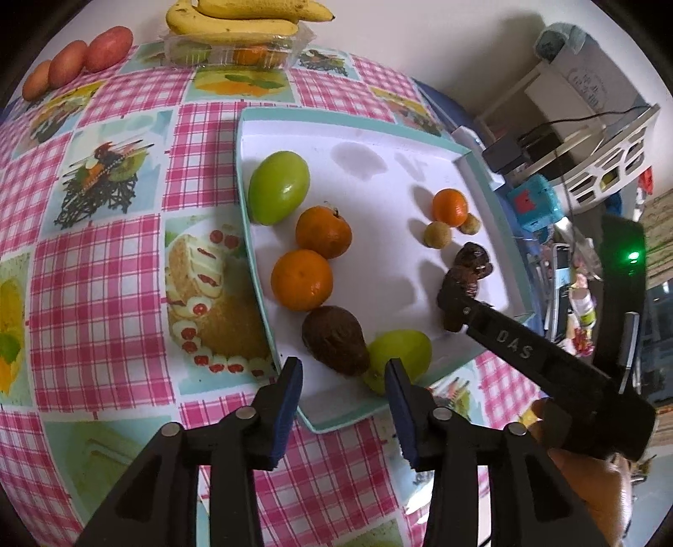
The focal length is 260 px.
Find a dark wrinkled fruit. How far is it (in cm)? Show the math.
Pixel: (335, 339)
Edge pixels: (323, 306), (344, 376)
Apparent size = sqrt((344 - 323)^2 + (376 - 306)^2) = 73 px
Actual size: about 4.2 cm
Distance = focal length * actual size / apparent size = 260 * 4.2 / 73 = 15.0 cm
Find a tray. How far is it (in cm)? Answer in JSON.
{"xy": [378, 138], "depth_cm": 23.0}
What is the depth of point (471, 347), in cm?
21.5
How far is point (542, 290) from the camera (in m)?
0.321
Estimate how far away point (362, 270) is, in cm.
18.9
